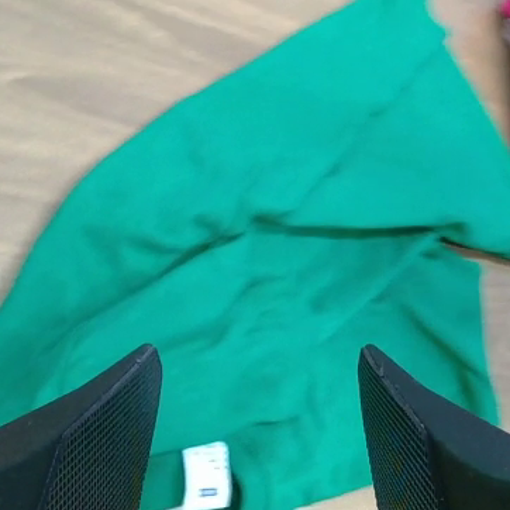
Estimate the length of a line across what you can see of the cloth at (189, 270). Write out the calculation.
Real size ~ 24.2 cm
Edge pixels: (124, 145), (310, 502)
Size in pixels = sqrt((310 - 124)**2 + (502 - 145)**2) = 403 px
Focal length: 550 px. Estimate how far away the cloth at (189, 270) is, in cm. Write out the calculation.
Depth = focal length * real size / size in pixels = 550 * 24.2 / 403 = 33.0 cm
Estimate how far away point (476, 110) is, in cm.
56.2
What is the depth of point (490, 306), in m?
0.50
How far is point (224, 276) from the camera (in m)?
0.34
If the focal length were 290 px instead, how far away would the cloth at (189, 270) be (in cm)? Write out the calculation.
Depth = focal length * real size / size in pixels = 290 * 24.2 / 403 = 17.4 cm
